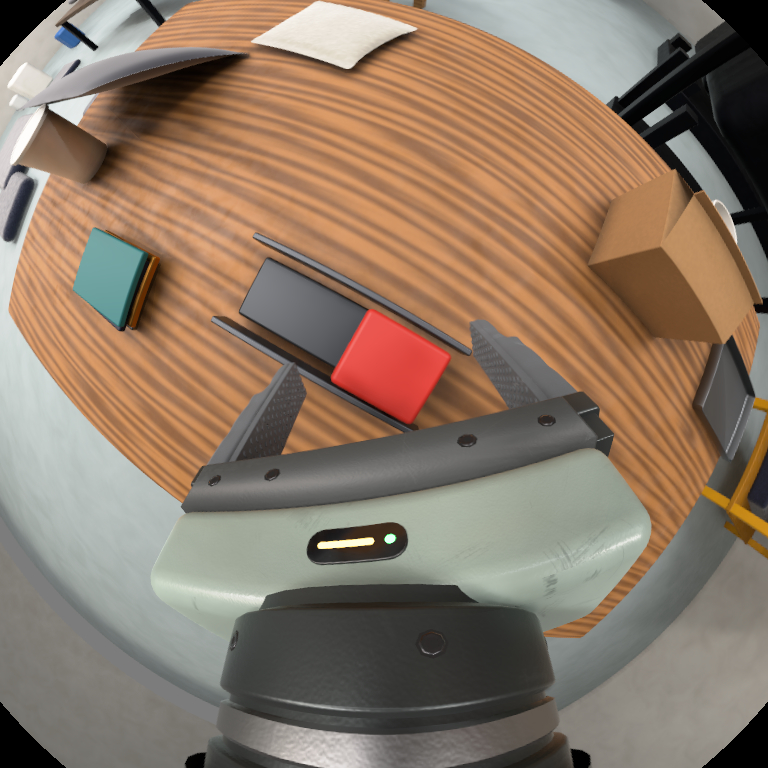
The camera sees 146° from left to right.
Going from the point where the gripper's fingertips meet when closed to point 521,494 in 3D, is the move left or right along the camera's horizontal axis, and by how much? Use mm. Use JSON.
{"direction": "right", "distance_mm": 25}

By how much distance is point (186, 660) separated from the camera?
1612 millimetres

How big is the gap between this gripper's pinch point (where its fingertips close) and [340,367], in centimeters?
6.8

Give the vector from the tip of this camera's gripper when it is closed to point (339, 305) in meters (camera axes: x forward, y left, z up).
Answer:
(0.105, 0.044, 0.062)

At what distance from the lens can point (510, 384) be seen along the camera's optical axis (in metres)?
0.120

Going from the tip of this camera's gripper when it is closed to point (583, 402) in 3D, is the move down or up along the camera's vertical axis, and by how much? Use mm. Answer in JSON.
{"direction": "down", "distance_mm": 21}

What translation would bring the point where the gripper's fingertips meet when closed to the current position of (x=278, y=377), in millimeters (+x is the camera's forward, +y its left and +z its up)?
(-18, 61, -12)

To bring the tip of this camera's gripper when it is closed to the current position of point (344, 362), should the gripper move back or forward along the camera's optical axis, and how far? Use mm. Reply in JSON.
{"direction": "forward", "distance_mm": 57}

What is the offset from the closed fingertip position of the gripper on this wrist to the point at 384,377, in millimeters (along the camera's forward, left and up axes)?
(59, 0, -10)

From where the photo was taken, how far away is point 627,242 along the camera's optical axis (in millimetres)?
227

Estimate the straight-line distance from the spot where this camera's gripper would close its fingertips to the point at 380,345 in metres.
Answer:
0.056

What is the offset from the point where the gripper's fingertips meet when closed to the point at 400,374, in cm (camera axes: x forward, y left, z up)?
(5.8, -1.3, -0.8)

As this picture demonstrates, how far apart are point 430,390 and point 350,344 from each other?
0.076 metres

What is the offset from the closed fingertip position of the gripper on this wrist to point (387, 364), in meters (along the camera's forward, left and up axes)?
(0.057, -0.003, 0.000)

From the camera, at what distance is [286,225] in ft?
0.976

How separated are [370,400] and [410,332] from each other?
0.212 feet

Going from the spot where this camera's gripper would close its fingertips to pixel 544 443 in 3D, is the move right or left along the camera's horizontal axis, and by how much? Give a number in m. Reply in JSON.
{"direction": "right", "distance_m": 0.036}

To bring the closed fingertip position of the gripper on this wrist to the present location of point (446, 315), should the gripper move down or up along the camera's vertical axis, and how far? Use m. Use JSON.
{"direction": "up", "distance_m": 0.059}

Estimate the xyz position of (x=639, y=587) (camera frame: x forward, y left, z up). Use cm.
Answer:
(141.1, -210.2, -167.4)
